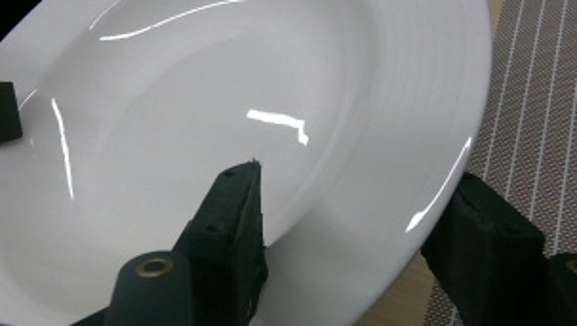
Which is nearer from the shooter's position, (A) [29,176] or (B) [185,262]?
(B) [185,262]

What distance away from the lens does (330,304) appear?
0.078 m

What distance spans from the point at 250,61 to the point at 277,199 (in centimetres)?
6.7

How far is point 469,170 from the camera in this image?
22.9cm

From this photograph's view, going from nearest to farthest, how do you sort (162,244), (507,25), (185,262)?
1. (185,262)
2. (162,244)
3. (507,25)

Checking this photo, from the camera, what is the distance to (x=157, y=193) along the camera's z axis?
6.32 inches

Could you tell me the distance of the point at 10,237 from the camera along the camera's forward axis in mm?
151

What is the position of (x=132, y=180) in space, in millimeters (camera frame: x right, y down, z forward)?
(-62, 7, 168)

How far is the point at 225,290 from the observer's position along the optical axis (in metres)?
0.070

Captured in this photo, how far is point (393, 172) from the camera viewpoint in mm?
85

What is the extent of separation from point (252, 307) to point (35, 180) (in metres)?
0.134

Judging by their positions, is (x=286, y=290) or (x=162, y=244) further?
(x=162, y=244)

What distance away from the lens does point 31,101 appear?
18.8 cm

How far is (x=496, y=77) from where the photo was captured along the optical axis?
0.254 metres

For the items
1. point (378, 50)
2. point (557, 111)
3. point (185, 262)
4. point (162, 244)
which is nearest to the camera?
point (185, 262)

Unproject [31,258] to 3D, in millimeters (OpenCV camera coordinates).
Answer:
(-87, 32, 143)

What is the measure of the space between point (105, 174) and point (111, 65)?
5.4 cm

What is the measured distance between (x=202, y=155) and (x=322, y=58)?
5.9 cm

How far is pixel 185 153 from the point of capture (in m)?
0.165

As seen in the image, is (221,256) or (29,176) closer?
(221,256)

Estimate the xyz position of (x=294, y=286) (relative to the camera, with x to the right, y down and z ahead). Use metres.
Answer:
(0.001, 0.025, 0.083)

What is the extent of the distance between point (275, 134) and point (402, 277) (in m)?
0.114

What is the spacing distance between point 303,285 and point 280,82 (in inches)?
3.75
